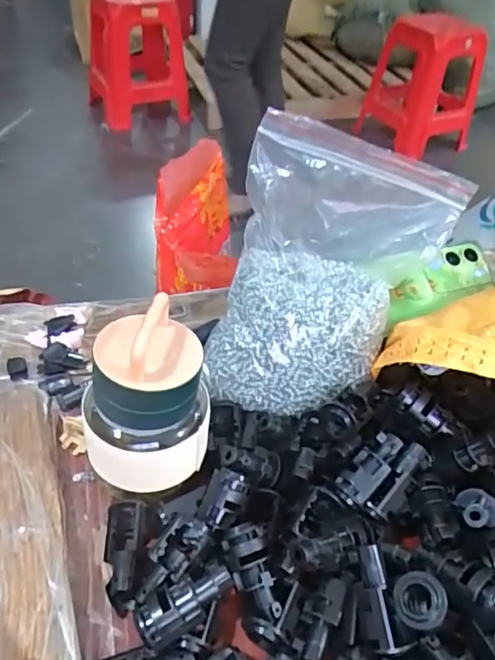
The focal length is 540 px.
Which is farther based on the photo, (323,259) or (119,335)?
(323,259)

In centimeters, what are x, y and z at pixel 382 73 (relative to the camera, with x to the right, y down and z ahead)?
(56.1, -106.8, 228.0)

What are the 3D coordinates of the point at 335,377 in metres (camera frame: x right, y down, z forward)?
(0.059, 0.032, 0.363)

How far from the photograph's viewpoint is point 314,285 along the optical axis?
14.57 inches

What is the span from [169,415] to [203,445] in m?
0.04

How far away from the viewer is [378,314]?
36.8cm

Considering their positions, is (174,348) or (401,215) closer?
(174,348)

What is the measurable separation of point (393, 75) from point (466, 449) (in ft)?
7.73

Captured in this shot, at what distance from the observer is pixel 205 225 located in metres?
0.79

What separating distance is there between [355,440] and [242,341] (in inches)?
3.91

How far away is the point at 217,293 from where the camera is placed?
46.1 centimetres

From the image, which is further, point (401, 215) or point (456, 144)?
point (456, 144)

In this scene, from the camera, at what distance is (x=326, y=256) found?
399 millimetres

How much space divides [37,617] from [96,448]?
0.09 m

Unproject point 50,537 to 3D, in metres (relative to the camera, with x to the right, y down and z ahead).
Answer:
(-0.116, 0.122, 0.310)

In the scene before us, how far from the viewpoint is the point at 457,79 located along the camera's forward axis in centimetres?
244.6

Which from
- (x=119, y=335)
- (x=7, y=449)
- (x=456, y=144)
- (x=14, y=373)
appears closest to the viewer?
(x=119, y=335)

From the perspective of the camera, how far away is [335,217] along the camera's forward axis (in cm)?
39.5

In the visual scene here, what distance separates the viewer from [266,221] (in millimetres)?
390

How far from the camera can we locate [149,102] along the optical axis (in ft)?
8.21

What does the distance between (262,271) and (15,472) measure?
21.4cm

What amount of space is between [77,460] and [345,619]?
201 mm

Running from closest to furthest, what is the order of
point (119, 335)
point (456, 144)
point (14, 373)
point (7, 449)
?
1. point (119, 335)
2. point (7, 449)
3. point (14, 373)
4. point (456, 144)
